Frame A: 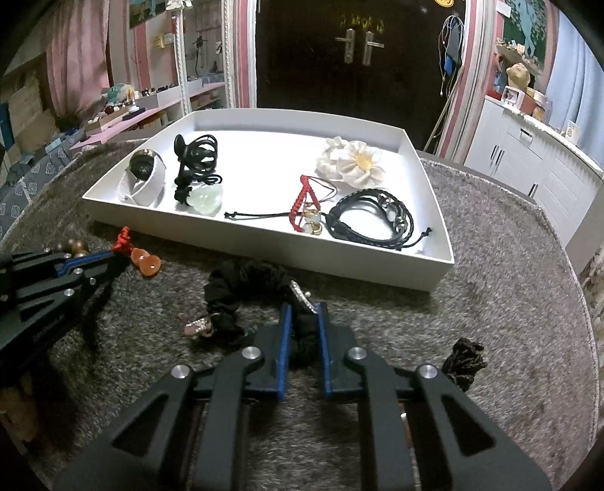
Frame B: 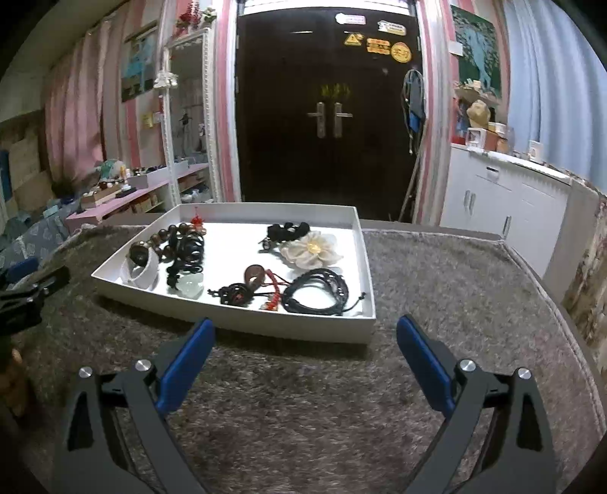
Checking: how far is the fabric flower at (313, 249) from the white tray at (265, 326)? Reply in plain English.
Roughly 4.7 inches.

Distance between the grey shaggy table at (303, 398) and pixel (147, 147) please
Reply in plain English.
That's roughly 79.7 inches.

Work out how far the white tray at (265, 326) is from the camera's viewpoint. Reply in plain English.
7.3 inches, roughly.

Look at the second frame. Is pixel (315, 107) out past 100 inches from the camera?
no

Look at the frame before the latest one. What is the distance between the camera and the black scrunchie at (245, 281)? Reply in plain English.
I'd estimate 5.0 inches.

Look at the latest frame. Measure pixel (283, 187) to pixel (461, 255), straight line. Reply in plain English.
Straight line: 65.7 inches.

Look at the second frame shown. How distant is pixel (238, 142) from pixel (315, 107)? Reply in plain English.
They're about 26.4 inches apart.

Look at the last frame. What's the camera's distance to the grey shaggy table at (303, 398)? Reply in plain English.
I'd say 5.7 inches.

